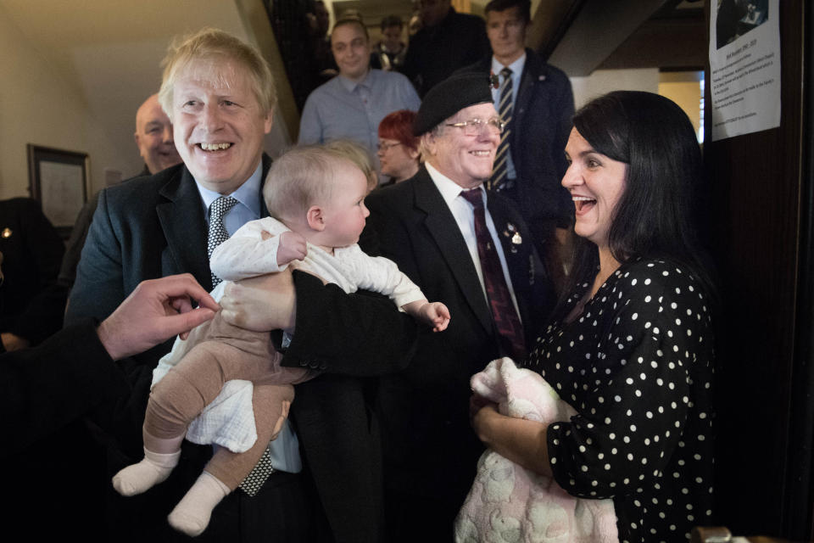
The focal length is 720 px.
- The dress sleeve @ (633, 387): how wide?
1) 11 centimeters
2) 5 centimeters
3) 21 centimeters
4) 3 centimeters
- 3
- Could you work out the distance between the baby @ (252, 356) and the dress sleeve @ (633, 387)?
1) 165 centimeters
2) 84 centimeters
3) 60 centimeters
4) 118 centimeters
- 3
- Based on this photo, what's the distance between the burgundy striped tie @ (496, 282) and the baby's white sock @ (145, 473)?
1) 17 centimeters
2) 35 centimeters
3) 71 centimeters
- 3
